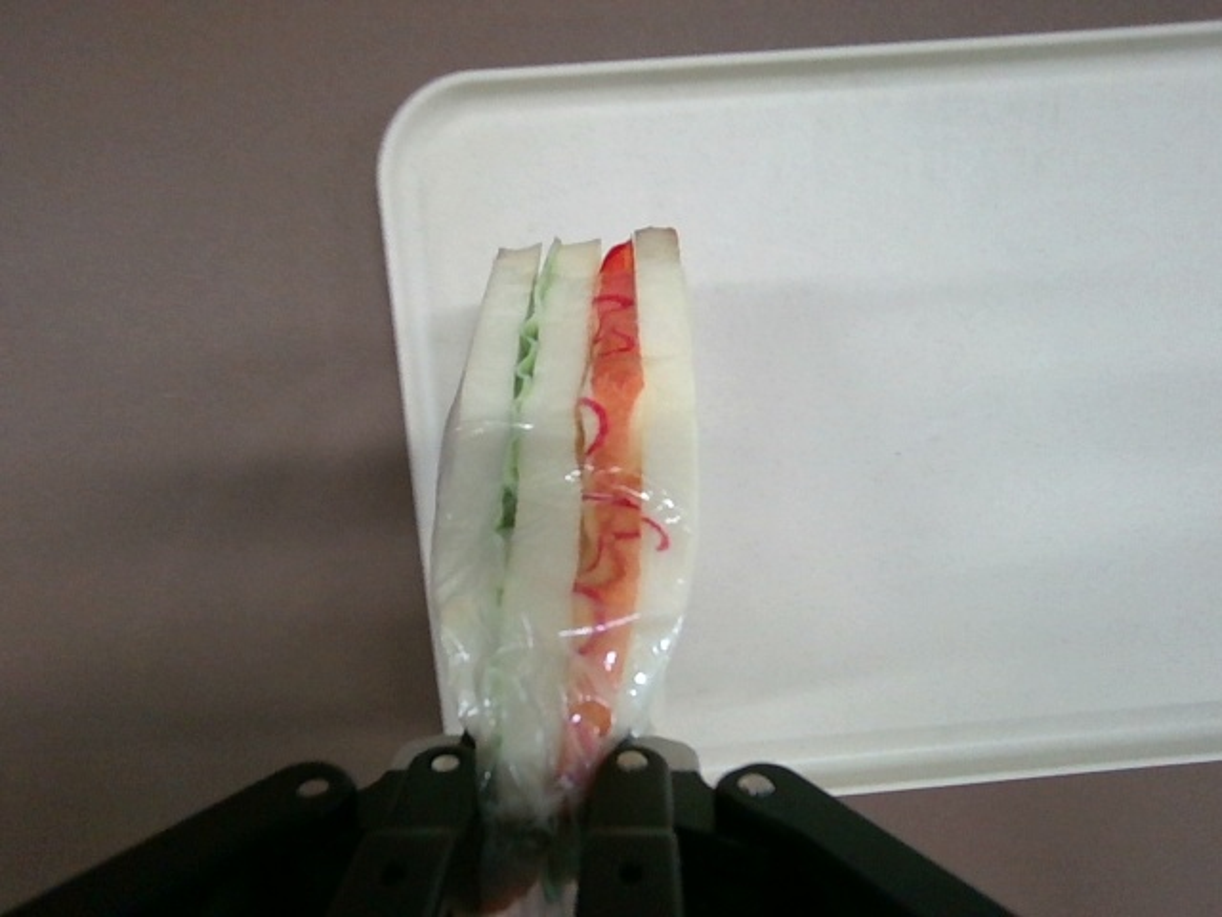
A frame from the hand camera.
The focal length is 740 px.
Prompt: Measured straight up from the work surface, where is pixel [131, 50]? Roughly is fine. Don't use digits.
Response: Zero centimetres.

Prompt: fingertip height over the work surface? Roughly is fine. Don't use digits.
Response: Twelve centimetres.

